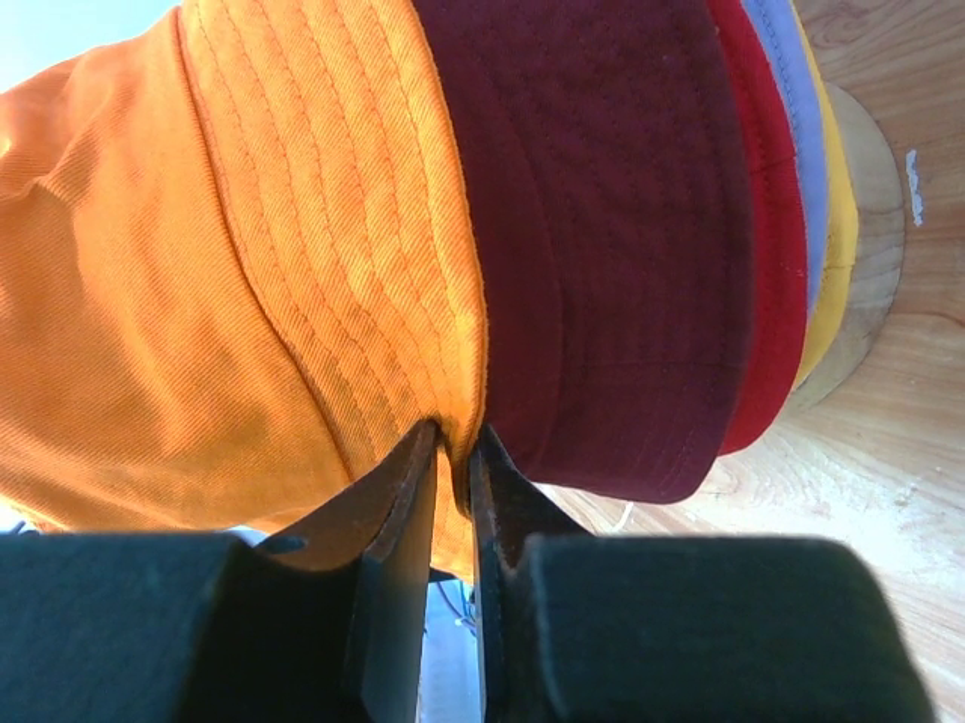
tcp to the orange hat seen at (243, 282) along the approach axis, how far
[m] Around 0.022m forward.
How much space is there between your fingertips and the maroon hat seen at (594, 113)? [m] Approximately 0.087m.
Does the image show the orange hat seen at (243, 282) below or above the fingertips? The orange hat seen at (243, 282) appears above the fingertips in the image.
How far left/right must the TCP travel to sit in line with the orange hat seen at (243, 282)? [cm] 5.0cm left, approximately.
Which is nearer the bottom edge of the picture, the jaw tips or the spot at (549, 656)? The spot at (549, 656) is nearer the bottom of the picture than the jaw tips.
